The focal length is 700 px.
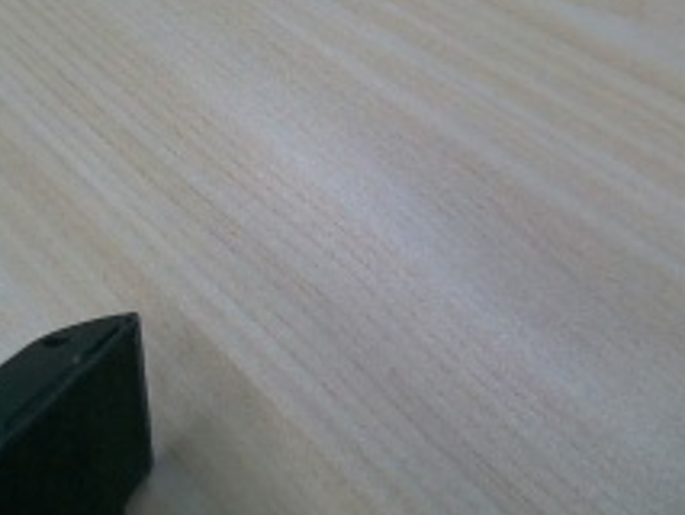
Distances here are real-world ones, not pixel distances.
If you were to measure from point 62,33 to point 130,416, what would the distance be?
0.308 feet

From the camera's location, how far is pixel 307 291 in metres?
0.11

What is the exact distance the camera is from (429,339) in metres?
0.10

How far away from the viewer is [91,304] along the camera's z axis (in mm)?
113

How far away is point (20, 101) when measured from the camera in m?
0.14

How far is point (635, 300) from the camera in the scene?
0.346ft

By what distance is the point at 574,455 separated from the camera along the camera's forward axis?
0.310ft

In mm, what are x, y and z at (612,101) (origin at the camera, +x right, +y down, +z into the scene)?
(50, -29, 125)

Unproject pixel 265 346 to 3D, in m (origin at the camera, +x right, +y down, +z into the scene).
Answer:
(-0.011, 0.013, 0.107)

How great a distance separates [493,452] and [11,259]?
3.25 inches

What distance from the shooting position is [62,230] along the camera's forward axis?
12.1cm

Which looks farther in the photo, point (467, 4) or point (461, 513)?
point (467, 4)

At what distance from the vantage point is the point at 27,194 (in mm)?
125

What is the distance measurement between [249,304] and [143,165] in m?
0.03

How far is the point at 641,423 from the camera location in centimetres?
9.6

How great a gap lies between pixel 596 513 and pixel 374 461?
0.102 feet

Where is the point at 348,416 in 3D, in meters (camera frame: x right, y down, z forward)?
(0.001, 0.023, 0.100)

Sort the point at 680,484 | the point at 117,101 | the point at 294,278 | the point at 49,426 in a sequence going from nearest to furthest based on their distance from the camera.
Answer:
the point at 49,426, the point at 680,484, the point at 294,278, the point at 117,101

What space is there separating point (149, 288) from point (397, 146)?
0.157 feet

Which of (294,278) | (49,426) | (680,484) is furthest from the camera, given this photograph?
(294,278)

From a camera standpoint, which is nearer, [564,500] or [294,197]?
[564,500]

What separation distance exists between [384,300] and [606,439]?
39 millimetres

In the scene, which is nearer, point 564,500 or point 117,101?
point 564,500
